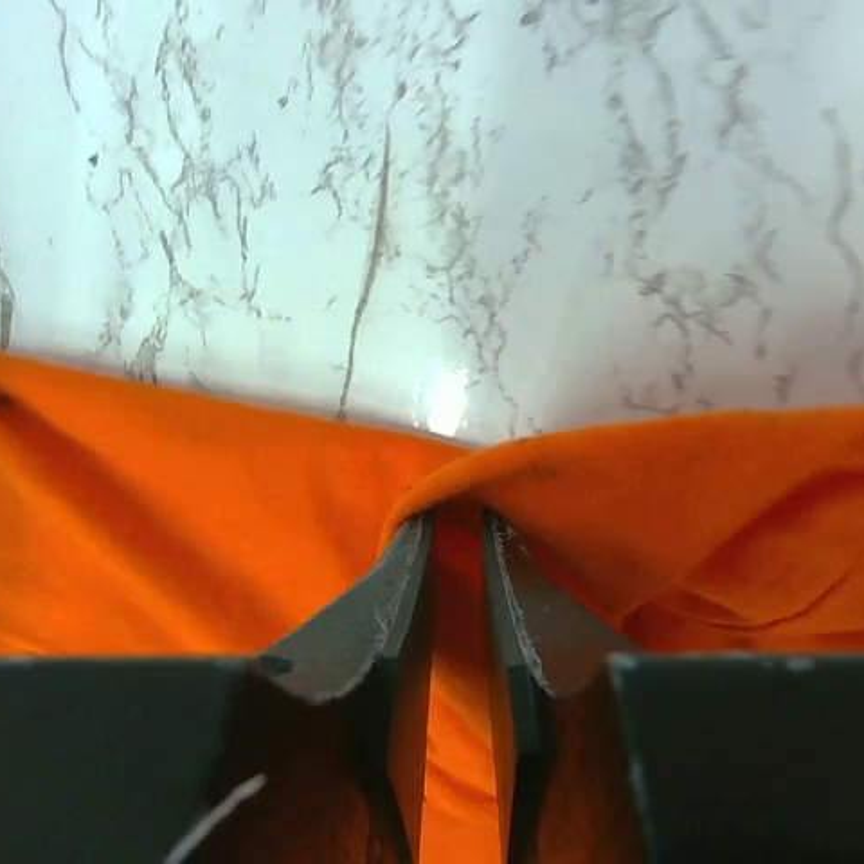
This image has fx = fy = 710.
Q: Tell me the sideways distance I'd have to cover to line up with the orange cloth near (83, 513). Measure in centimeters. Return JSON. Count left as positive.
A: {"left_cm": 12.3}
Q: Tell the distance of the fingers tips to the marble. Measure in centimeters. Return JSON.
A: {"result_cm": 8.8}
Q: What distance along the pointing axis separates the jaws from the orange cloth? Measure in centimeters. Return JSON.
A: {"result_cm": 4.8}
